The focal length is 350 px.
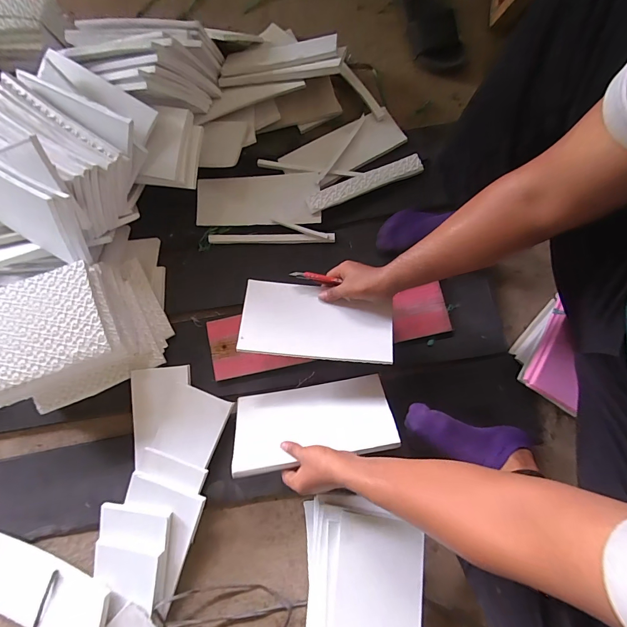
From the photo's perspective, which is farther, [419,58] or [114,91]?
[419,58]

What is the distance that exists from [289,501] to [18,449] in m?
0.569

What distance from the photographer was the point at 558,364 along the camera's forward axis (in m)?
0.562

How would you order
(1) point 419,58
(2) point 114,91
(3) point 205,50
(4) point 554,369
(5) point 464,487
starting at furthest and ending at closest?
(1) point 419,58, (3) point 205,50, (2) point 114,91, (4) point 554,369, (5) point 464,487

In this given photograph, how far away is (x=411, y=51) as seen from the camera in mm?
796

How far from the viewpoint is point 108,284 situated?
680 mm

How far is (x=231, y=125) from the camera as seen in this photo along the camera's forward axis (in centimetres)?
76.6

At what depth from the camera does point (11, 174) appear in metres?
0.566

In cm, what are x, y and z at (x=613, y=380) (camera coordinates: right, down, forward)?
(35.4, 7.8, 40.8)

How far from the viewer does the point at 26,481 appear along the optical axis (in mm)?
730

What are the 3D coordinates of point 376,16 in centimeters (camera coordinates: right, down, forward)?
(15.2, -71.0, 80.3)

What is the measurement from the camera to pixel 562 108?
39.4 cm

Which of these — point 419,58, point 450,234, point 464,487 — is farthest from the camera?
point 419,58

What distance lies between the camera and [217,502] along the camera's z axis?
687 mm

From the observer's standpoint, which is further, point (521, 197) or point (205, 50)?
point (205, 50)

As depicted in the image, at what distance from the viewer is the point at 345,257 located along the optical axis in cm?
76.7

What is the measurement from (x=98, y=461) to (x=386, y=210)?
793 mm

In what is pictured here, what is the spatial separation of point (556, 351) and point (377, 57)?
29.42 inches

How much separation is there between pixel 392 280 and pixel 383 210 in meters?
0.260

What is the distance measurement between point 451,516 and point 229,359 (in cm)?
49.0

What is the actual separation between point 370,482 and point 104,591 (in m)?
0.533

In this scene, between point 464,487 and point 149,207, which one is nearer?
point 464,487

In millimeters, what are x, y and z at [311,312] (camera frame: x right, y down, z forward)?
(-3, -2, 643)
